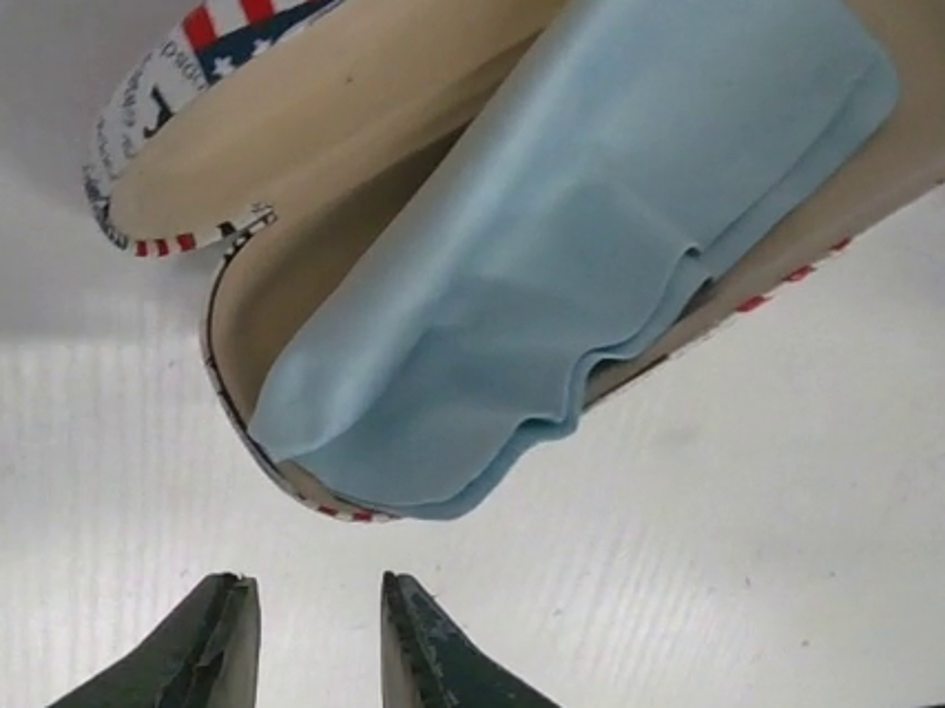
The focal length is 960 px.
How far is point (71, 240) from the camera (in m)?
0.168
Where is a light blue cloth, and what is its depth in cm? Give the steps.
Pixel: (700, 91)
Edges: (471, 129), (668, 326)
Size in pixels = √((668 - 471)² + (326 - 129)²) = 279 px
Physical size ≈ 4.8 cm
Distance = focal length · physical size / size in pixels = 960 · 4.8 / 279 = 16.5 cm
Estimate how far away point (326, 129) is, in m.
0.165
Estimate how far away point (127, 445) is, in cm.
19.4
